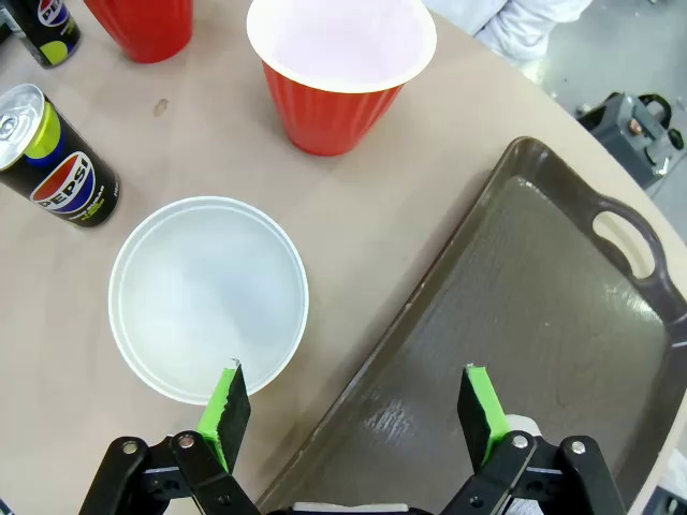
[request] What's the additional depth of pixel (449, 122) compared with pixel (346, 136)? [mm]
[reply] About 55 mm
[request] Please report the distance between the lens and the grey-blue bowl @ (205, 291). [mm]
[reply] About 244 mm
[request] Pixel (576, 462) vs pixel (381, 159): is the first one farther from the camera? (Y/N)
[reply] N
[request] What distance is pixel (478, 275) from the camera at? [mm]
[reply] About 264 mm
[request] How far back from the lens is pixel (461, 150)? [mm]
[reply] About 284 mm
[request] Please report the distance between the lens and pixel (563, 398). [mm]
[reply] About 257 mm
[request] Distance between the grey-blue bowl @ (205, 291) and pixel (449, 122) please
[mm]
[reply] About 222 mm
